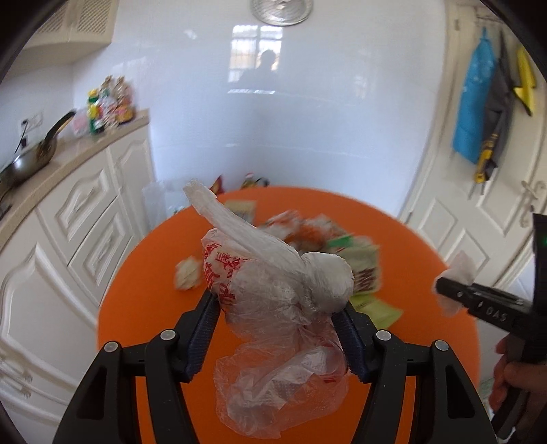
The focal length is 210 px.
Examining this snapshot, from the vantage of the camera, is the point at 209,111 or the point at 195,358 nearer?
the point at 195,358

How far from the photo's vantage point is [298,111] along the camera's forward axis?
2.907 feet

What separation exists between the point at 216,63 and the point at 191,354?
106.2cm

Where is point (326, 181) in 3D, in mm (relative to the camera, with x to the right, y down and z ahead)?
(320, -270, 1131)

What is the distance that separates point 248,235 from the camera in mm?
108

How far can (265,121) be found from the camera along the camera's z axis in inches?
36.47

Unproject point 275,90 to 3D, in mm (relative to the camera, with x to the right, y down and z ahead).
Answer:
(28, -640, 823)

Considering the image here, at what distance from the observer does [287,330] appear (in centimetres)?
10.8

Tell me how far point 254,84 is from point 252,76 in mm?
40

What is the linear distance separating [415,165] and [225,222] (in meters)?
1.344

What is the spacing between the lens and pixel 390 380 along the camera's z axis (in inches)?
1.81

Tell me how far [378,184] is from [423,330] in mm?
1069

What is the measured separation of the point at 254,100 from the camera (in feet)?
2.799

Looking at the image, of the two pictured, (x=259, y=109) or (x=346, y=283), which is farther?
(x=259, y=109)

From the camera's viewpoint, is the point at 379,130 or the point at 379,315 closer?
the point at 379,315

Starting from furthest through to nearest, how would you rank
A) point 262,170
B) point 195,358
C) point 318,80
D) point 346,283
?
point 262,170 → point 318,80 → point 346,283 → point 195,358

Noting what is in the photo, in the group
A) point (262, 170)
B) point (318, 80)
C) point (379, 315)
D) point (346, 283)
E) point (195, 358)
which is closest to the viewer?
point (195, 358)

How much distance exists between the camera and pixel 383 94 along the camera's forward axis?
2.573 ft

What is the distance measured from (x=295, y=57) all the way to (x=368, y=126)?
49.7 cm

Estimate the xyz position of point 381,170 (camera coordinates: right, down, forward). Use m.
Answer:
(0.645, -0.342, 1.066)

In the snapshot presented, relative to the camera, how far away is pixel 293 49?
2.246 ft

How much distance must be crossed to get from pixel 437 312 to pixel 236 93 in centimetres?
105.8

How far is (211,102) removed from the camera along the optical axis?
0.852 metres
